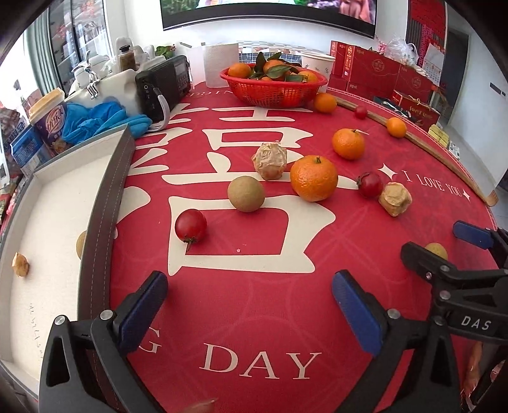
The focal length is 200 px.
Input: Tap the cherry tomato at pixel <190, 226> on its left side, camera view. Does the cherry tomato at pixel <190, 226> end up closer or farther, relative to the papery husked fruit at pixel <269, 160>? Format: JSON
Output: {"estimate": "closer"}
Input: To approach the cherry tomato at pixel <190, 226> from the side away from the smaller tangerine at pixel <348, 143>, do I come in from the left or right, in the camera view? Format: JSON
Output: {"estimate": "left"}
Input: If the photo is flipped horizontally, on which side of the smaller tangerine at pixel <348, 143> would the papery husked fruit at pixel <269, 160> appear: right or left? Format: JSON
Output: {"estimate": "right"}
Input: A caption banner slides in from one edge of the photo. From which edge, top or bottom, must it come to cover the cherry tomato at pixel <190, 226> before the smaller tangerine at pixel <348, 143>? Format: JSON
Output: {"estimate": "bottom"}
